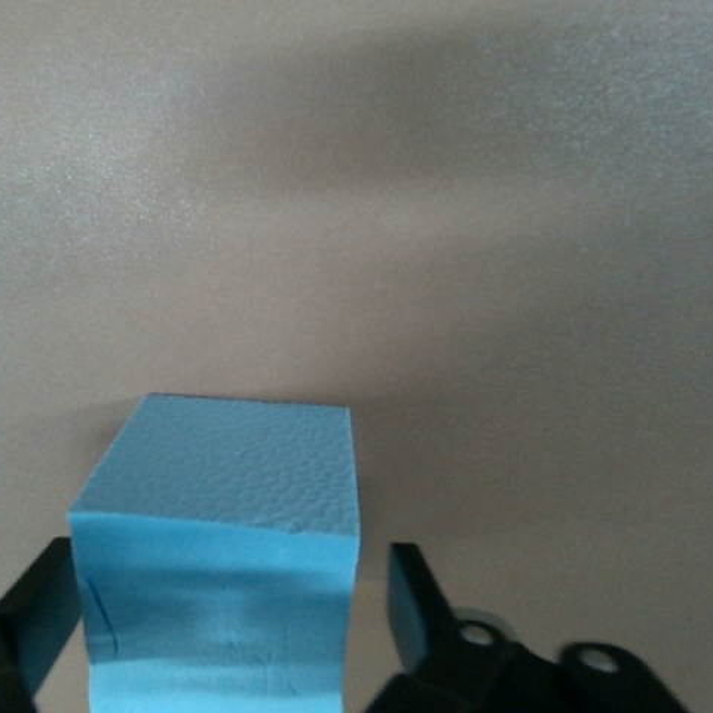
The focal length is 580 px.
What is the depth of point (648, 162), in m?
0.134
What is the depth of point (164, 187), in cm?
14.4
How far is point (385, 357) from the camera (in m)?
0.154
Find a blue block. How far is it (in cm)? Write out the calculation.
Location: (216, 516)
Endpoints: (75, 554), (357, 554)
Apparent size = 357 − 75 = 282 px
True size ≈ 5.7 cm
Depth = focal length × true size / apparent size = 580 × 5.7 / 282 = 11.7 cm
